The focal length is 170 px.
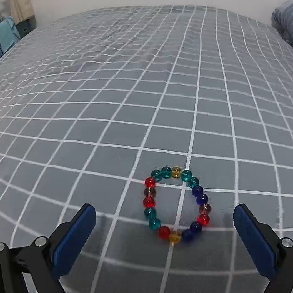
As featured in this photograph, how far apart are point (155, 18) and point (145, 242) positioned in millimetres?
714

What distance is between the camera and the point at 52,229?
123 mm

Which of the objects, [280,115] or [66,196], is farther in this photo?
[280,115]

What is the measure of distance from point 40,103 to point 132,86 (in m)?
0.169

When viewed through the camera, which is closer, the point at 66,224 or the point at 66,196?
the point at 66,224

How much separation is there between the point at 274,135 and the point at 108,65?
329mm

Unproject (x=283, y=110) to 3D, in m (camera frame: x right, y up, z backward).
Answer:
(0.230, 0.068, -0.217)

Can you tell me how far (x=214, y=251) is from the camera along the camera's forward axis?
104mm

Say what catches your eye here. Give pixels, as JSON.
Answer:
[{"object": "multicoloured glass-bead bracelet", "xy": [176, 206]}]

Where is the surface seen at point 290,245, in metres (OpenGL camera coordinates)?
(0.067, -0.046, -0.048)

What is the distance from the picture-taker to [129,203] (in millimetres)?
138

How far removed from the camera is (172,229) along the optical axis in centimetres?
12.1

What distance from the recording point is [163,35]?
0.436 metres

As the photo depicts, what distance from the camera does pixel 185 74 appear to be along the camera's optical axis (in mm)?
286

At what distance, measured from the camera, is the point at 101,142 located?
18.6cm

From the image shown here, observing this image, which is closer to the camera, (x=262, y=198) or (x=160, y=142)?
(x=262, y=198)

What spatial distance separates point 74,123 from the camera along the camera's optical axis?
0.211 m
